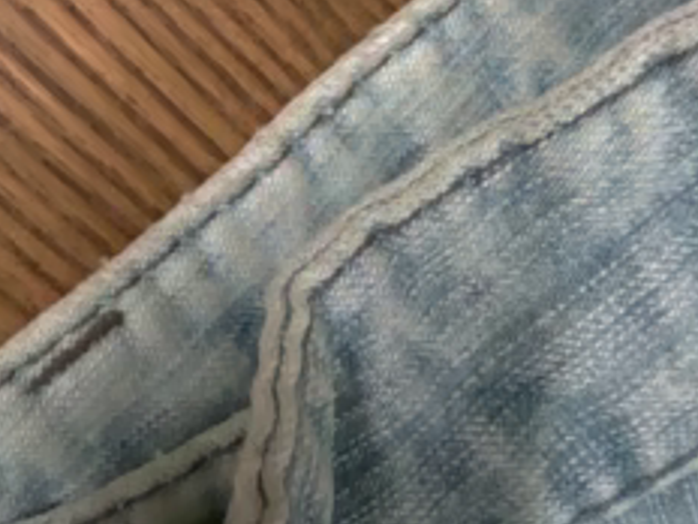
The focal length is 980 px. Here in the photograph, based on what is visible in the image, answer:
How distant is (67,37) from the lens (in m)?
0.091

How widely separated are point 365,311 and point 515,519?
1.11 inches

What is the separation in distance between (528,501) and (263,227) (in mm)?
41

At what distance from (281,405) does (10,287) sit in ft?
0.095

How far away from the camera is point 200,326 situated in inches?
3.87

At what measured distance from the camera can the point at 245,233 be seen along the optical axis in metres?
0.099

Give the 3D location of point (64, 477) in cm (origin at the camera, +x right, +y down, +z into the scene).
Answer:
(-2.8, 2.1, 9.3)

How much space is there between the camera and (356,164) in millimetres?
103

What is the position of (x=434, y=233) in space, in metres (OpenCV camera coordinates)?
(0.008, -0.003, 0.102)

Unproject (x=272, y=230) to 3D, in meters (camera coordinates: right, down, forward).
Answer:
(-0.008, -0.003, 0.100)

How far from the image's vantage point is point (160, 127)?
96 mm

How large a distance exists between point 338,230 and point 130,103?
0.96 inches

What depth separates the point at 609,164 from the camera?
0.103 meters

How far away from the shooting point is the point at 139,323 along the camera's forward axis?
3.77 inches

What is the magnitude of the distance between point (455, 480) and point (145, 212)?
43 millimetres

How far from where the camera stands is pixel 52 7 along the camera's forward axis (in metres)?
0.091

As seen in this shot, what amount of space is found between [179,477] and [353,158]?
3.7cm

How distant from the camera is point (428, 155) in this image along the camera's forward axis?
105mm
